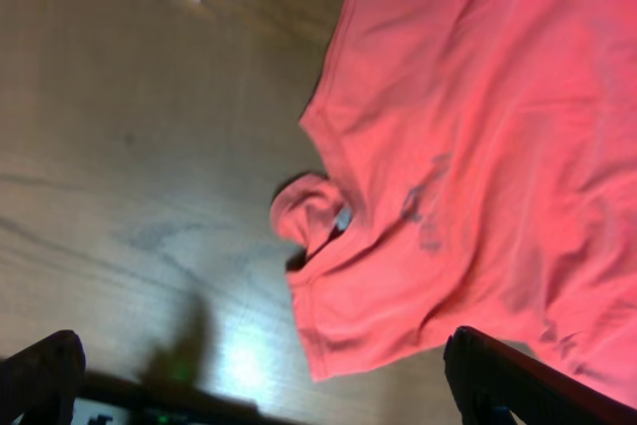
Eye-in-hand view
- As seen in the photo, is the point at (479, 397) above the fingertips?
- No
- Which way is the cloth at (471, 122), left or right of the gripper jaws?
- Right
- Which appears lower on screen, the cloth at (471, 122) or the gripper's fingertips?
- The gripper's fingertips
